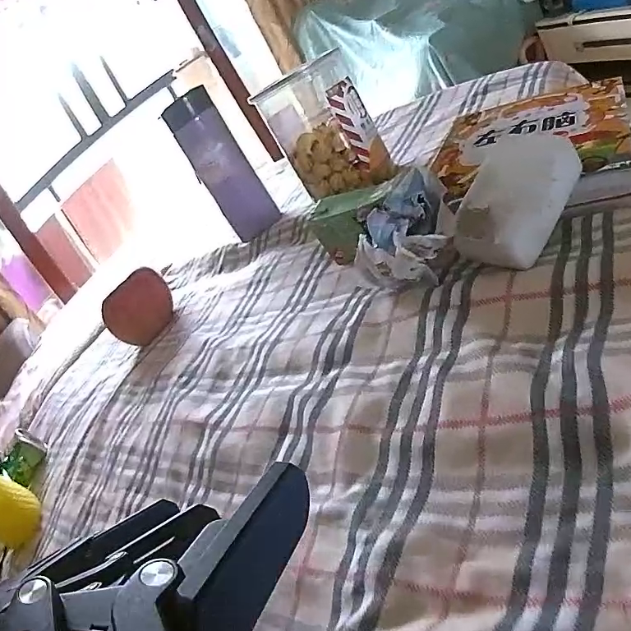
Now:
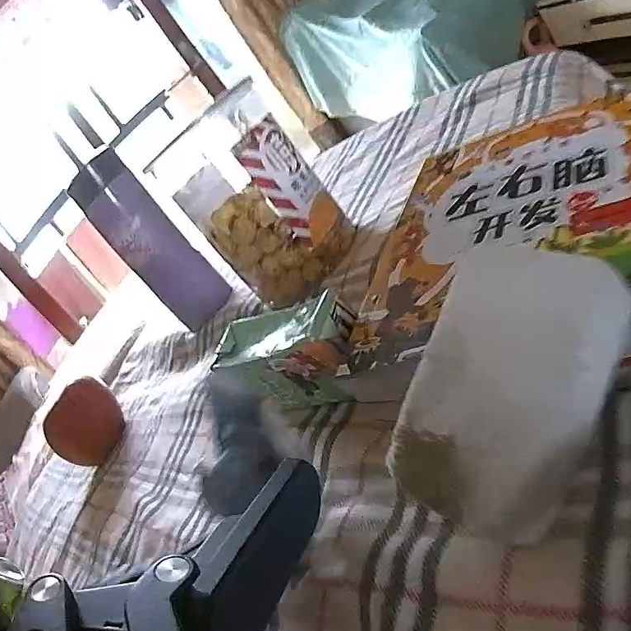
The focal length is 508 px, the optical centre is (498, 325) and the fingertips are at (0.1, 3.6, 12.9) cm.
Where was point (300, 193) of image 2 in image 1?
[365, 131]
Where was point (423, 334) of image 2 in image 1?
[463, 193]
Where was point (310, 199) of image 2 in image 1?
[371, 137]
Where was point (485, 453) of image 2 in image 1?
[507, 212]
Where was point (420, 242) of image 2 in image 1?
[457, 156]
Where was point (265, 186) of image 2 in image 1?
[344, 121]
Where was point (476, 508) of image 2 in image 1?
[502, 233]
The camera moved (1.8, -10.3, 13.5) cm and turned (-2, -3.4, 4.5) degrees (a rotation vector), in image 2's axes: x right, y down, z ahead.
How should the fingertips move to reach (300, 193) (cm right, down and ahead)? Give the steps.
Match in image 1: (365, 131)
Lens distortion: large, but it mostly cancels out here
Corrected for the turn = (365, 131) rotated by (2, 3.4, -4.5) degrees = (380, 123)
Parallax in x = 380 - 300 = 80 px
Pixels from centre = 380 - 498 = -118 px
Depth = (focal length · move right - pixels from centre · move ahead) / parallax = (508 · 1.8 - (-118) · 13.5) / 80 = (914.4 - (-1593)) / 80 = 2507.4 / 80 = 31.3 cm
Right of the camera ≈ -13.3 cm
Down from the camera ≈ -8.8 cm
From the fingertips = (right, down, depth) - fingertips = (-13.3, -8.8, 31.3) - (0.1, 3.6, 12.9) = (-13.4, -12.4, 18.4) cm
Would the fingertips close on that exact spot? no
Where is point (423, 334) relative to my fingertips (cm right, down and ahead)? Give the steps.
Match in image 1: (463, 193)
Lens distortion: small
Corrected for the turn = (463, 193) rotated by (2, 3.4, -4.5) degrees = (482, 176)
Parallax in y = 176 - 334 = -158 px
Pixels from centre = 176 - 325 = -149 px
Depth = (focal length · move down - pixels from centre · move ahead) / parallax = (508 · (-10.3) - (-149) · 13.5) / (-158) = (-5232.4 - (-2011.5)) / (-158) = -3220.9 / (-158) = 20.4 cm
Right of the camera = (x - centre x) · depth / focal length = (423 - 498) · 20.4 / 508 = -3.0 cm
Down from the camera = (y - centre y) · depth / focal length = (334 - 325) · 20.4 / 508 = 0.4 cm
From the fingertips = (right, down, depth) - fingertips = (-3.0, 0.4, 20.4) - (0.1, 3.6, 12.9) = (-3.1, -3.2, 7.5) cm
Would the fingertips close on that exact spot? no
